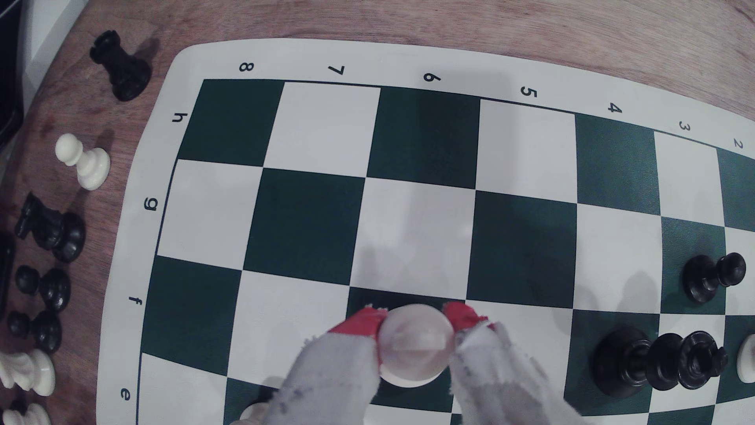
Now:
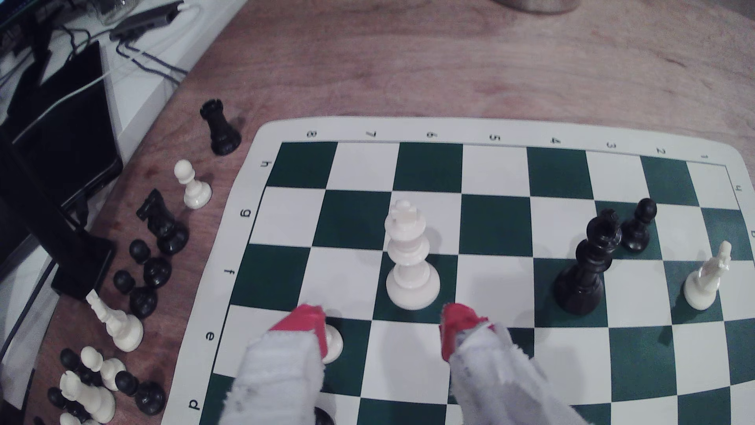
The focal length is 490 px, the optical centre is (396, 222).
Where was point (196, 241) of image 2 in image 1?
[94, 243]
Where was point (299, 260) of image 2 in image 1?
[227, 291]
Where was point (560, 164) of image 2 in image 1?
[620, 150]
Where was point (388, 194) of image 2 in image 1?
[360, 182]
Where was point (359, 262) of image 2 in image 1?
[314, 302]
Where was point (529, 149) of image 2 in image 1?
[578, 118]
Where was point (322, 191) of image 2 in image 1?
[258, 171]
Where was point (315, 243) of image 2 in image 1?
[248, 265]
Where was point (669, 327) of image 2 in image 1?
[712, 407]
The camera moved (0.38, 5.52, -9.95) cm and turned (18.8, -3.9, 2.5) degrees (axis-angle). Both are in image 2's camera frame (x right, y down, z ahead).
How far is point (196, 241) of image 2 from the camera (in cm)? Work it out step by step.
In image 1: (94, 243)
Lens distortion: too large to triangulate
Depth by eye ≈ 25.5 cm
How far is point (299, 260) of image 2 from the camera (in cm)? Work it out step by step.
In image 1: (227, 291)
Lens distortion: too large to triangulate
Depth by eye ≈ 24.0 cm
